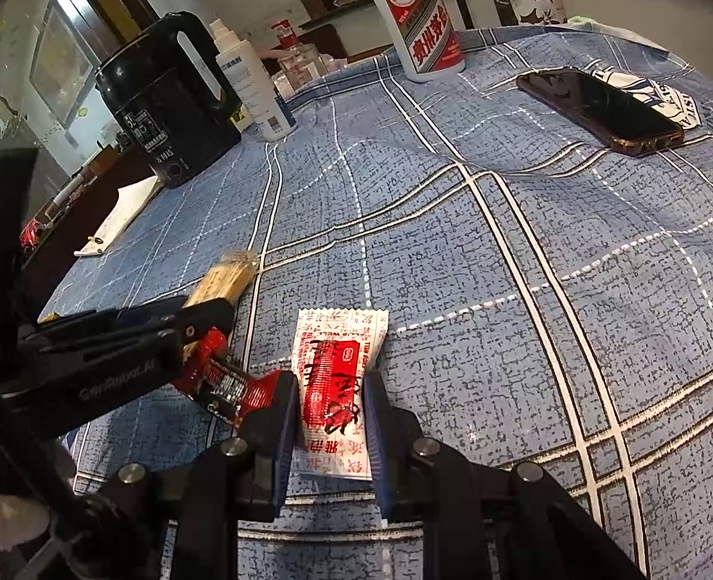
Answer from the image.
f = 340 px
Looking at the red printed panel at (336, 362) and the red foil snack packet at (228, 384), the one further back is the red foil snack packet.
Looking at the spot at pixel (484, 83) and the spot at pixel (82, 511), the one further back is the spot at pixel (484, 83).
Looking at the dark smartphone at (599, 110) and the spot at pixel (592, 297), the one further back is the dark smartphone at (599, 110).
